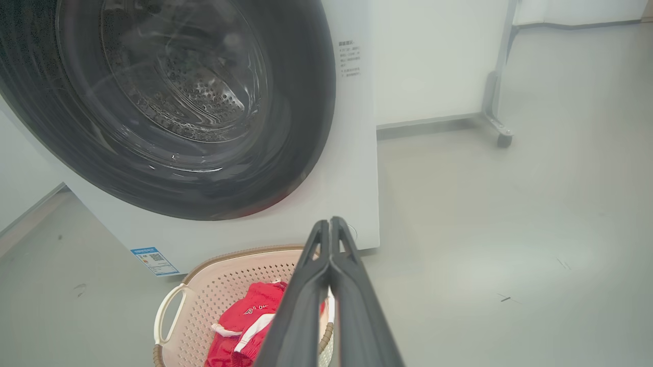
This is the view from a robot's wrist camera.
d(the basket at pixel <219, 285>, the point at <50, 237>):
90.1 cm
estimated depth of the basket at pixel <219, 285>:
52.5 cm
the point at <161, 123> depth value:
45.8 cm
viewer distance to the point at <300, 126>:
37.1 cm
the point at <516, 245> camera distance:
57.2 cm
